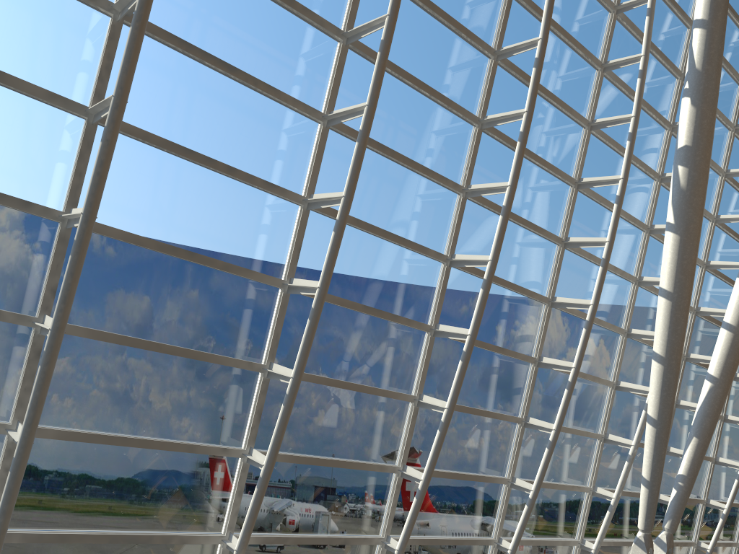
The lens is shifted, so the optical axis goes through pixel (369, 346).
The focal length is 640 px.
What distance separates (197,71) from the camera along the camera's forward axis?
23.8 ft

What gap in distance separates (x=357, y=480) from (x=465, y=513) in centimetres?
254

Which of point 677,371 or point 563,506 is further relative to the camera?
point 563,506

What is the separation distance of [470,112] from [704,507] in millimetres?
12481

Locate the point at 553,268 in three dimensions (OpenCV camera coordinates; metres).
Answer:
(3.37, -1.41, 11.63)

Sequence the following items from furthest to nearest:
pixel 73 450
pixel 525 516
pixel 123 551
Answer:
pixel 525 516 → pixel 123 551 → pixel 73 450

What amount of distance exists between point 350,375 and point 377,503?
210 cm

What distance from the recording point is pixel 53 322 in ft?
19.4

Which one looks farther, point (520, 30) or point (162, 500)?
point (520, 30)

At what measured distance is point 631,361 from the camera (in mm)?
13631

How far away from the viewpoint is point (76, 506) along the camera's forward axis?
701 cm

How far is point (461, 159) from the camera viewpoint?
993 cm

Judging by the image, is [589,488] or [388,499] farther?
[589,488]

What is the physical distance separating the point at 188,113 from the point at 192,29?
0.93 metres

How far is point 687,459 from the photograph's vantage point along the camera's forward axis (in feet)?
40.6

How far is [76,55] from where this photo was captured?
6.50m

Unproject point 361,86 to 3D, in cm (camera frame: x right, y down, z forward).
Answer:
(-11, -352, 865)

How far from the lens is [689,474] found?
1229 centimetres

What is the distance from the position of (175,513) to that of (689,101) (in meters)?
10.4

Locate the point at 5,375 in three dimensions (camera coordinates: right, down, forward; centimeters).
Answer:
(-369, 30, 644)

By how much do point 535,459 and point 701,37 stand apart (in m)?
7.79

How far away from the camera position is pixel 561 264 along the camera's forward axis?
11779 mm

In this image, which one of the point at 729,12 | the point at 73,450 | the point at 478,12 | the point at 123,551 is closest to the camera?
the point at 73,450
